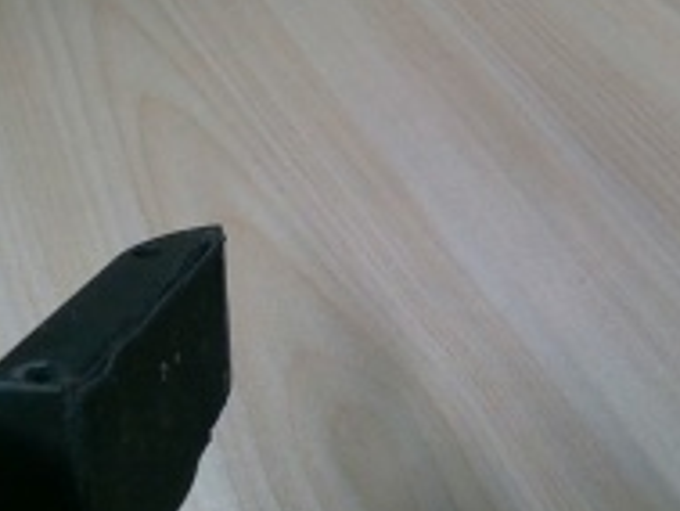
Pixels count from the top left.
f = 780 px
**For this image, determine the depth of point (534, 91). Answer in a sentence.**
Point (534, 91) lies at roughly 17.3 cm from the camera.

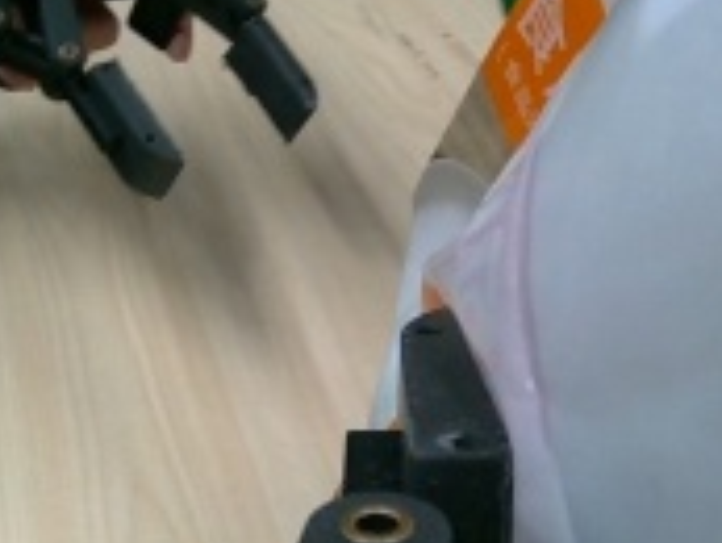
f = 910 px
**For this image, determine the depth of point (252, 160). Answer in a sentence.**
Point (252, 160) lies at roughly 42.6 cm from the camera.

